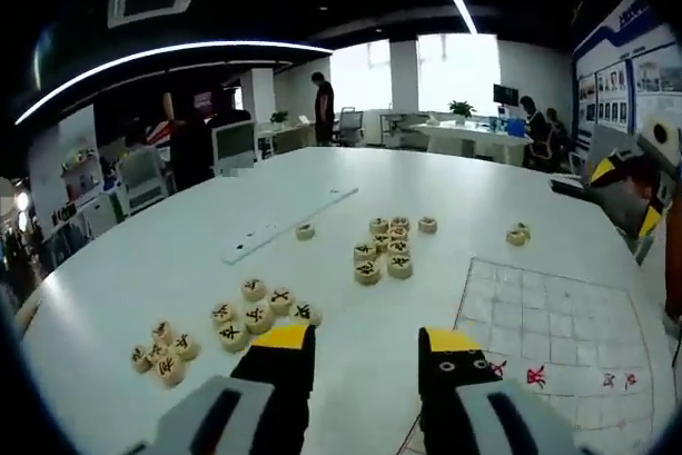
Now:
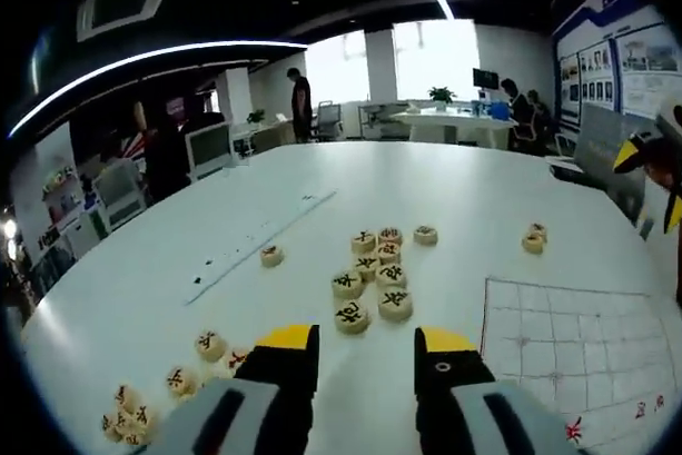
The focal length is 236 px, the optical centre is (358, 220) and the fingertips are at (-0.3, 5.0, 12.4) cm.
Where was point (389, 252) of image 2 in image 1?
[398, 233]
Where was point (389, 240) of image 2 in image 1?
[399, 225]
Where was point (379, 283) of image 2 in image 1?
[390, 253]
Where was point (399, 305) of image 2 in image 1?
[403, 266]
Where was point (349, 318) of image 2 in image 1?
[366, 271]
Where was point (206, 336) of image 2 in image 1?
[251, 281]
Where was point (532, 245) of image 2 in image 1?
[515, 238]
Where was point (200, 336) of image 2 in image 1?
[246, 281]
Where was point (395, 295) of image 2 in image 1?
[400, 259]
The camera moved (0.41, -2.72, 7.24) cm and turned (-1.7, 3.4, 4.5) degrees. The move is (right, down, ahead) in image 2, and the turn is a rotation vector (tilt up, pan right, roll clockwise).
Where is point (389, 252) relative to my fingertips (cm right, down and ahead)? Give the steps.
In image 1: (398, 233)
Lens distortion: small
Without the rotation = (398, 233) rotated by (1.7, -3.4, -4.5) degrees = (384, 223)
Shift in y = 223 - 252 = -29 px
Pixels from centre = 223 - 220 = 3 px
Depth = (focal length * move down - pixels from centre * move ahead) / shift = (236 * (-2.72) - 3 * 7.24) / (-29) = (-641.92 - 21.72) / (-29) = -663.64 / (-29) = 22.9 cm
Right of the camera = (x - centre x) * depth / focal length = (389 - 358) * 22.9 / 236 = 3.0 cm
Down from the camera = (y - centre y) * depth / focal length = (252 - 220) * 22.9 / 236 = 3.1 cm
Offset = (right, down, depth) - fingertips = (3.0, 3.1, 22.9) - (-0.3, 5.0, 12.4) = (3.3, -1.9, 10.5) cm
Between the fingers? no
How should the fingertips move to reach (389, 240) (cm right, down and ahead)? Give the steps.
In image 1: (399, 225)
Lens distortion: small
Without the rotation = (399, 225) rotated by (1.7, -3.4, -4.5) degrees = (385, 215)
Shift in y = 215 - 240 = -25 px
Pixels from centre = 215 - 220 = -5 px
Depth = (focal length * move down - pixels from centre * move ahead) / shift = (236 * (-2.72) - (-5) * 7.24) / (-25) = (-641.92 - (-36.2)) / (-25) = -605.72 / (-25) = 24.2 cm
Right of the camera = (x - centre x) * depth / focal length = (389 - 358) * 24.2 / 236 = 3.2 cm
Down from the camera = (y - centre y) * depth / focal length = (240 - 220) * 24.2 / 236 = 2.1 cm
Offset = (right, down, depth) - fingertips = (3.2, 2.1, 24.2) - (-0.3, 5.0, 12.4) = (3.5, -2.9, 11.8) cm
Between the fingers? no
